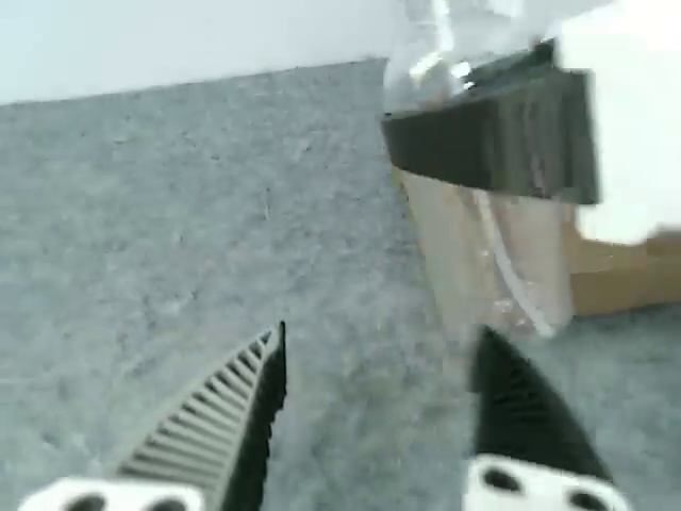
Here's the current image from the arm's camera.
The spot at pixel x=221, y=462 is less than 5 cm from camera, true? no
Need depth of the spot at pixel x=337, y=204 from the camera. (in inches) I'd say 11.7 in.
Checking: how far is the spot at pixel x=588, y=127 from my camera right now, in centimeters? The camera is 9.6 cm from the spot at pixel x=588, y=127.
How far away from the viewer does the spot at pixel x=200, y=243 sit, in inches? The camera is 11.0 in from the spot at pixel x=200, y=243.
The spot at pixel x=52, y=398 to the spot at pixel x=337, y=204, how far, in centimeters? approx 18.1 cm
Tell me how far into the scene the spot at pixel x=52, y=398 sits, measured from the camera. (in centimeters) I'd say 22.6 cm.
